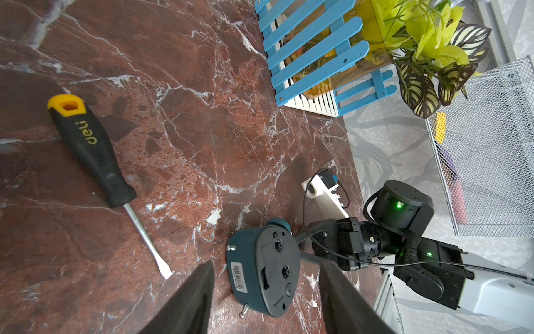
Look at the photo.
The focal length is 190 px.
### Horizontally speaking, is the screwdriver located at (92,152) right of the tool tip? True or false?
False

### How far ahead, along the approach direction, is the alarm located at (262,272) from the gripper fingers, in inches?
2.5 in from the fingertips.

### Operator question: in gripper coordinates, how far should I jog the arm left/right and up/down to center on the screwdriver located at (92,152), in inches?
Move 5.2 in to the left and 1.3 in up.

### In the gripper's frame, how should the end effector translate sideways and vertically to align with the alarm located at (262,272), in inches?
The sideways and vertical offset from the gripper's axis to the alarm located at (262,272) is 0.1 in to the left and 3.6 in down.

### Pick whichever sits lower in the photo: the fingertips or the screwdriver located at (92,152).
The fingertips are lower in the photo.

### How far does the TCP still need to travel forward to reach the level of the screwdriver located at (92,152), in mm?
The screwdriver located at (92,152) is 68 mm ahead.

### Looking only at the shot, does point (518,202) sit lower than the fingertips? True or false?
False.

